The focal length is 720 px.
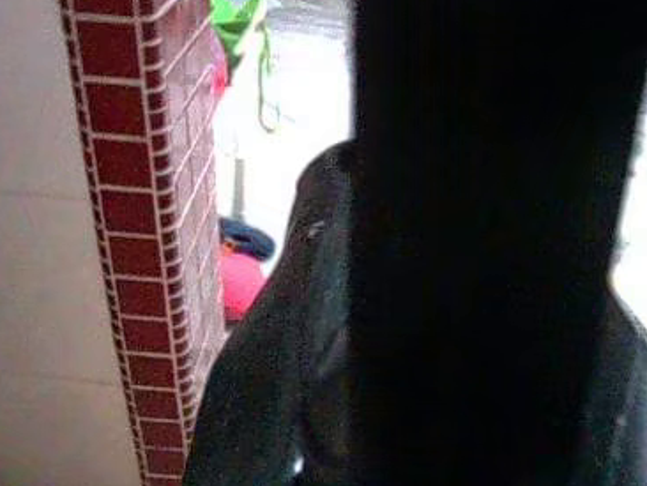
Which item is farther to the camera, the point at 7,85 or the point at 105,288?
the point at 105,288

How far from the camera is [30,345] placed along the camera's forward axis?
0.79 metres

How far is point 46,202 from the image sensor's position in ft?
2.18

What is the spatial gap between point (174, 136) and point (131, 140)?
0.04 meters

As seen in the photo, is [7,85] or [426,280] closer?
[426,280]

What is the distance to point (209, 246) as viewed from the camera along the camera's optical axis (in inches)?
32.65

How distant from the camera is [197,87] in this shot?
69.2 cm

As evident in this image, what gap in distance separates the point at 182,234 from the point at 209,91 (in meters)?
0.16

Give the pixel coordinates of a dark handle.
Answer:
(490, 99)

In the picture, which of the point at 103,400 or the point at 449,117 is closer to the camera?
the point at 449,117

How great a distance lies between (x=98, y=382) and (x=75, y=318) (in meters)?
0.09

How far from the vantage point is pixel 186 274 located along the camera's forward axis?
2.365 ft

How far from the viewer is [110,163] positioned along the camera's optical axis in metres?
0.63

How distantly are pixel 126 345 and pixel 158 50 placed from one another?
1.105ft

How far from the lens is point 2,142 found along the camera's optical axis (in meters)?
0.63

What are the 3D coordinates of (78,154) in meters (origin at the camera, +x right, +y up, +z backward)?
(-0.208, 0.076, -0.625)

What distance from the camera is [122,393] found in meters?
0.82

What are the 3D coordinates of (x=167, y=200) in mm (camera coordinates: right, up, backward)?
(-136, 38, -641)
